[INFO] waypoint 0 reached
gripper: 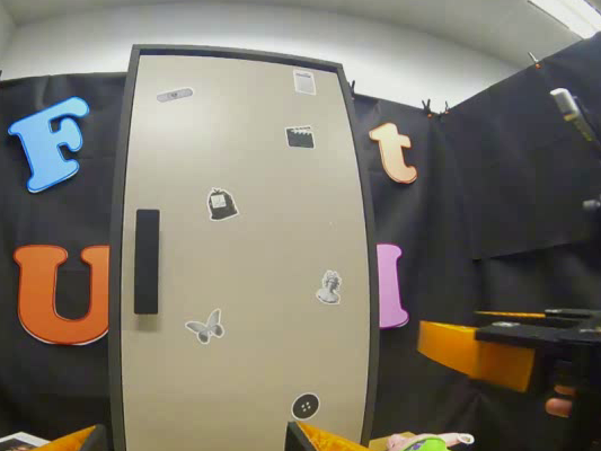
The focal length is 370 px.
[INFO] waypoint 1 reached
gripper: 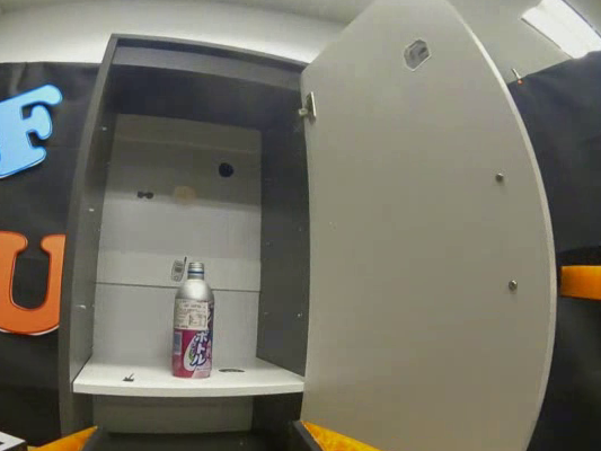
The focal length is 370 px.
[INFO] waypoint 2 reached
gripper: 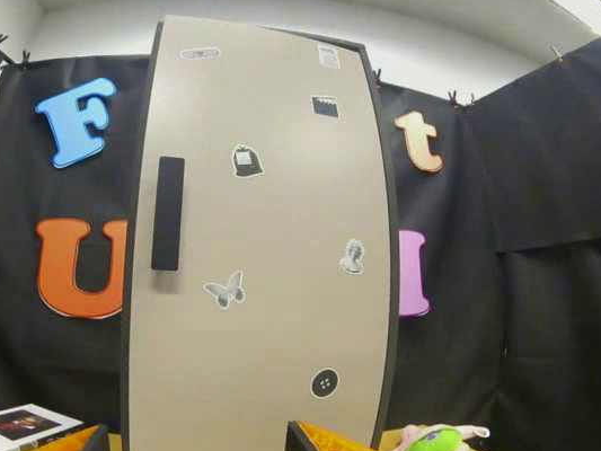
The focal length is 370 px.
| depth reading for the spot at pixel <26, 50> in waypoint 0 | 118 centimeters. |
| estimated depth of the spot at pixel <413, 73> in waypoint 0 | 155 centimeters. |
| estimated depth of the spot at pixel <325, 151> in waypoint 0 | 57 centimeters. |
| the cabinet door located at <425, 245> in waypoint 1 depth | 35 centimeters. |
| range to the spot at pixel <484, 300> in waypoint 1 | 27 centimeters. |
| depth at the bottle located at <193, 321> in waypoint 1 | 49 centimeters. |
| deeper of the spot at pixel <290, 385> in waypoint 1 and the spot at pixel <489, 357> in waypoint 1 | The spot at pixel <290, 385> in waypoint 1. |
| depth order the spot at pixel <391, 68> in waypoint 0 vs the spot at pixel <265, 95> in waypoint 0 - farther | The spot at pixel <391, 68> in waypoint 0. |
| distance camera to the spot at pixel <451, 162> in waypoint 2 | 133 centimeters. |
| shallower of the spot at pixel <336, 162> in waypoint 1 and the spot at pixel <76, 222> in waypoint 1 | The spot at pixel <76, 222> in waypoint 1. |
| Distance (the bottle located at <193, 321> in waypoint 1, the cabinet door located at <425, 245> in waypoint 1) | 34 centimeters. |
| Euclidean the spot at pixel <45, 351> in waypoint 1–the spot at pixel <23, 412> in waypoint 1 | 21 centimeters. |
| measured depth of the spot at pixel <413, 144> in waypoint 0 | 139 centimeters. |
